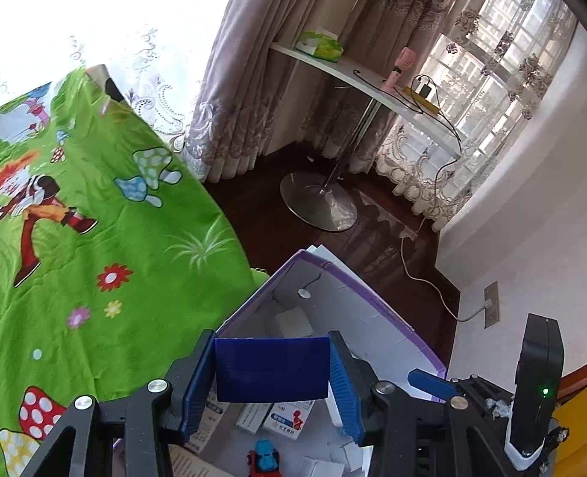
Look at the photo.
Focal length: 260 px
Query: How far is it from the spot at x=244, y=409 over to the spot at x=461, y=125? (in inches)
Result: roughly 59.7 in
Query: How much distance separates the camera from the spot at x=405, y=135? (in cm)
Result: I'd estimate 134.4 cm.
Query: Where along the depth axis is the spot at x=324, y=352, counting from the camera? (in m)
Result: 0.105 m, roughly.
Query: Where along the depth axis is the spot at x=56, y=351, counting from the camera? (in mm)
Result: The depth is 138 mm.
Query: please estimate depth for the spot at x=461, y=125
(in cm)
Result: 110.3 cm.
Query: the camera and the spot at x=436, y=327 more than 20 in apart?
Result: Yes.
